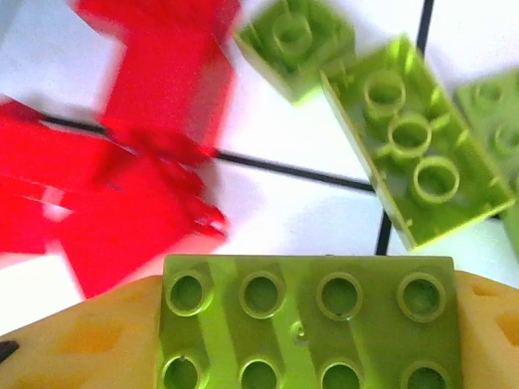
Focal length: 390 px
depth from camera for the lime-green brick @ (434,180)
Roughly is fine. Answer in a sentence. The lime-green brick @ (434,180) is at a depth of 5 inches.
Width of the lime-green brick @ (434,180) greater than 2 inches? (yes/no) No.
